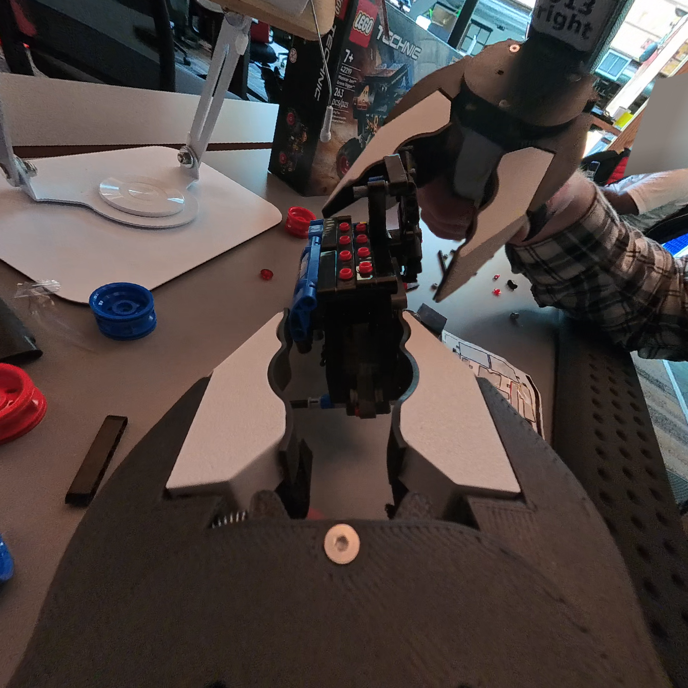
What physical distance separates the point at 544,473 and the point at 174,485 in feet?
0.266

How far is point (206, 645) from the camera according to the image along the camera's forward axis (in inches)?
1.54

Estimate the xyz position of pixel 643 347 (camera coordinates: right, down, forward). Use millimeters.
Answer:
(376, 4, 363)

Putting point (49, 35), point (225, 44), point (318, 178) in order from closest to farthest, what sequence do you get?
point (225, 44)
point (318, 178)
point (49, 35)

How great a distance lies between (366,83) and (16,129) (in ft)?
1.136

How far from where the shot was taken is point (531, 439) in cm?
7.2

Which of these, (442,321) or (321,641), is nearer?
(321,641)

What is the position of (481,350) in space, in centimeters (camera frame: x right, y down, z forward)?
(14.4, 0.7, 30.2)

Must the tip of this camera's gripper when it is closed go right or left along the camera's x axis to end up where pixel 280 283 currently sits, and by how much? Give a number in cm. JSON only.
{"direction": "left", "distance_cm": 5.7}

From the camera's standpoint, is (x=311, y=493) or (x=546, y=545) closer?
(x=546, y=545)

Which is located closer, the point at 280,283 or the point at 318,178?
the point at 280,283

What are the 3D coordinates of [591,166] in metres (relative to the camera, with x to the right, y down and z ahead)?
(1.292, -0.927, 1.510)

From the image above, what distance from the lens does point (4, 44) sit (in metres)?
0.777

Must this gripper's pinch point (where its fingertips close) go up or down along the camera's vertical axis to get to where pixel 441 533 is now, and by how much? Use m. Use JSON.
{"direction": "down", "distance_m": 0.049}

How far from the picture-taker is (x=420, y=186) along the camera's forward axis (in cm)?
20.5

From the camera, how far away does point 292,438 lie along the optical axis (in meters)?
0.075

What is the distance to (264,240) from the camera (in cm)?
29.2

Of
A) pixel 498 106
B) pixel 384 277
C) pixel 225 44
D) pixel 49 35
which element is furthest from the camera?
pixel 49 35

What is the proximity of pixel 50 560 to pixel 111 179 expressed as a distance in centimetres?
27.7

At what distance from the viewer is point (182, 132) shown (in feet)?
1.244

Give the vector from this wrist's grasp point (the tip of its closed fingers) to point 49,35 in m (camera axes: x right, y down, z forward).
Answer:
(-0.782, -0.803, 0.614)

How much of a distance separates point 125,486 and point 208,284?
0.634 feet

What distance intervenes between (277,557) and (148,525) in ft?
0.091

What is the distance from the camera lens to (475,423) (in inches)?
2.99

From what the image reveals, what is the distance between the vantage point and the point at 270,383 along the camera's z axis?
0.089 meters

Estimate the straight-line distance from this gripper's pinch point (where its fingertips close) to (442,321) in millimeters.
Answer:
191

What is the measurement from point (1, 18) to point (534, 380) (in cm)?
146.7
